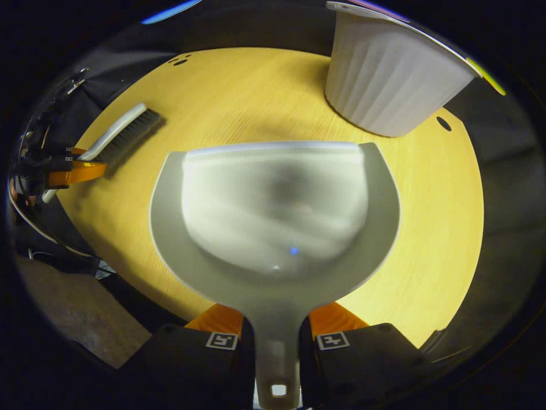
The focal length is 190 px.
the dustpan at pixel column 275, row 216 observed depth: 0.158 m
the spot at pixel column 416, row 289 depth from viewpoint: 0.178 m
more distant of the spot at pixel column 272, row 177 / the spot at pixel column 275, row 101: the spot at pixel column 275, row 101
